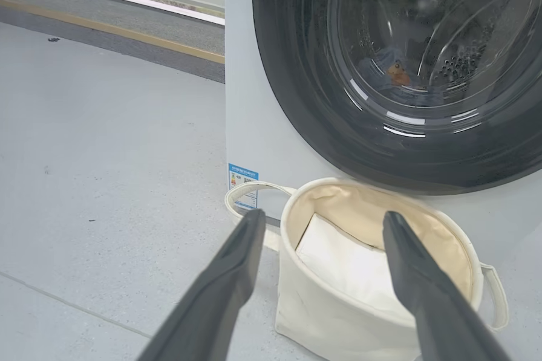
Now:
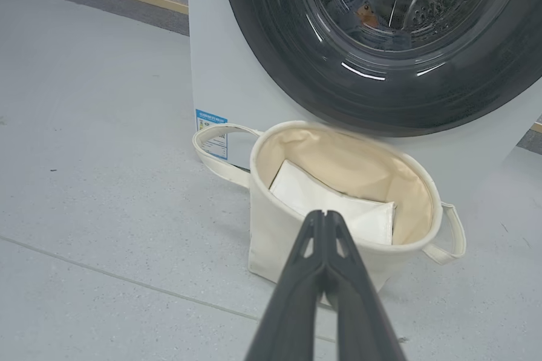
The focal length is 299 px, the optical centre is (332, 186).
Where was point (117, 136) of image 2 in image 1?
[152, 185]
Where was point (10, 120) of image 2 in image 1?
[55, 168]
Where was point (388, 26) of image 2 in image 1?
[419, 84]
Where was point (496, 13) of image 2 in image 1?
[535, 72]
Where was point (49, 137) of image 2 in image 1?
[90, 186]
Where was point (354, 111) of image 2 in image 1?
[386, 169]
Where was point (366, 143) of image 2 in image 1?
[397, 198]
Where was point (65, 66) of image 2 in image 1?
[108, 115]
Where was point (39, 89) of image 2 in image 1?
[84, 138]
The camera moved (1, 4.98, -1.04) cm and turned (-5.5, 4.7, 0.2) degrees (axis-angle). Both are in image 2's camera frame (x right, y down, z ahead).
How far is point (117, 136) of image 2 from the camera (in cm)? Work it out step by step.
Match in image 1: (152, 185)
Lens distortion: small
Corrected for the turn = (152, 185) rotated by (5.5, -4.7, -0.2) degrees = (116, 156)
Shift in y = 156 - 136 = 20 px
Pixels from centre = 156 - 186 = -30 px
Depth = (focal length * move down - pixels from centre * move ahead) / shift = (299 * 4.98 - (-30) * (-1.04)) / 20 = (1489.02 - 31.2) / 20 = 1457.82 / 20 = 72.9 cm
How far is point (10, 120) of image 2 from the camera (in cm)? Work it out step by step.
Match in image 1: (55, 168)
Lens distortion: too large to triangulate
Depth by eye: about 67.5 cm
